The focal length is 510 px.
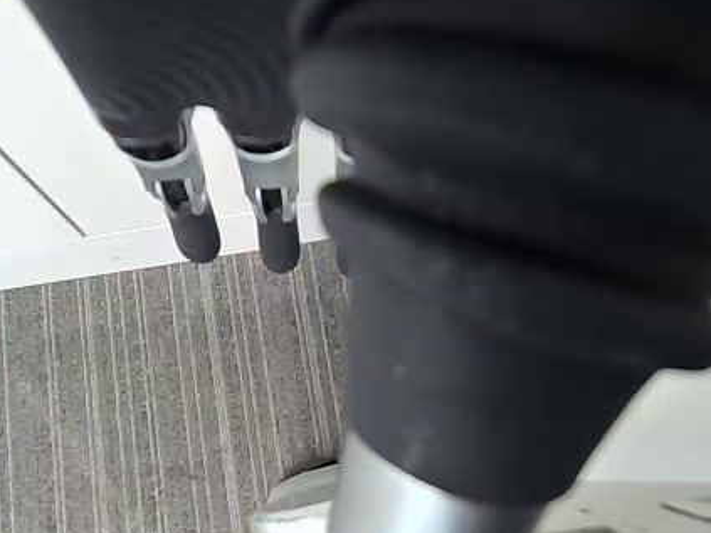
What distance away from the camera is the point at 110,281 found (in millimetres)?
670

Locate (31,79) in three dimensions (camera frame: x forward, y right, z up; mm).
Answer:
(377, -231, 131)

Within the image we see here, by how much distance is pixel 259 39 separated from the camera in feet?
0.296

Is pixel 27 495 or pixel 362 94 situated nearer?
pixel 362 94

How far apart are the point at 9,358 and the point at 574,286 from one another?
2.478 ft

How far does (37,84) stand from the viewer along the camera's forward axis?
0.383 m

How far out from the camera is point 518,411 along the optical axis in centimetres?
6.0

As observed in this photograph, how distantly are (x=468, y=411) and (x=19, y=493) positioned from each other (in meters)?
0.714

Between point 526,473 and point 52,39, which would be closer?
point 526,473

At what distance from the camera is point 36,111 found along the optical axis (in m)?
0.404

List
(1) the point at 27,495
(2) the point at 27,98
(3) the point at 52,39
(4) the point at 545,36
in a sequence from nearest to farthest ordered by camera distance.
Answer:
1. (4) the point at 545,36
2. (3) the point at 52,39
3. (2) the point at 27,98
4. (1) the point at 27,495

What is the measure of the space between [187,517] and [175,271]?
311mm

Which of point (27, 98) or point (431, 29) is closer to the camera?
point (431, 29)

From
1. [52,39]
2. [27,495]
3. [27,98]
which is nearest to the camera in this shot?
[52,39]

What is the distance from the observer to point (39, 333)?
64.6 cm

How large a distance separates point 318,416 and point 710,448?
1.521ft

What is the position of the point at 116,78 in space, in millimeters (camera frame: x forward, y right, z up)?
(103, -46, 36)

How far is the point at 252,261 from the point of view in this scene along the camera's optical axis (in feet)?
2.235

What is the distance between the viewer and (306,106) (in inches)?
2.83

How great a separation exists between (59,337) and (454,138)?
716mm

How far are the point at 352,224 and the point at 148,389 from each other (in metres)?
0.637

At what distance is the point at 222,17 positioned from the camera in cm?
8.5

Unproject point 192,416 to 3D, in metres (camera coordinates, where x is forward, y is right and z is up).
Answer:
(0.612, -0.203, -0.187)
